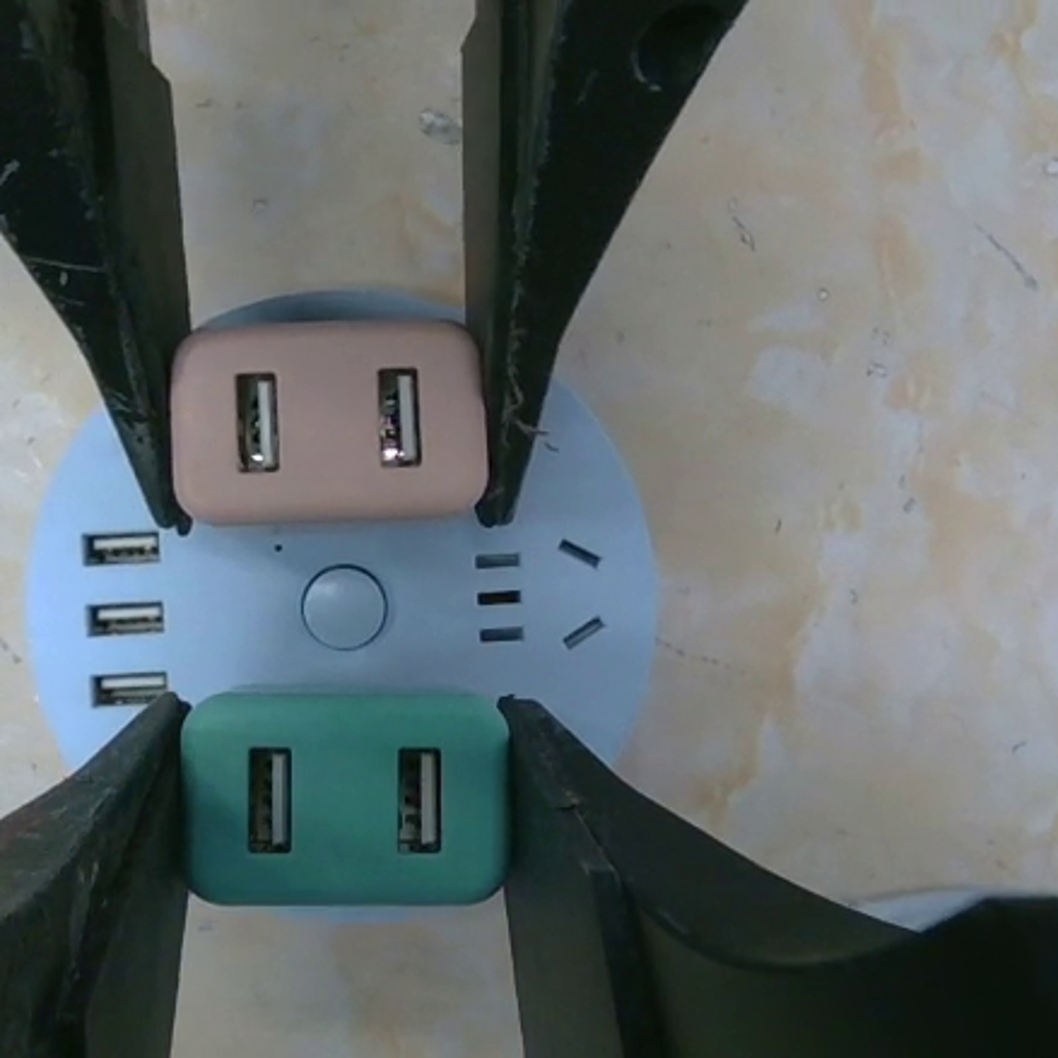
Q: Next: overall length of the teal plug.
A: close to 3.8 centimeters
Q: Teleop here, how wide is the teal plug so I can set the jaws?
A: I'd estimate 2.5 centimeters.
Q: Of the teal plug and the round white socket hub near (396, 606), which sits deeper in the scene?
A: The round white socket hub is further.
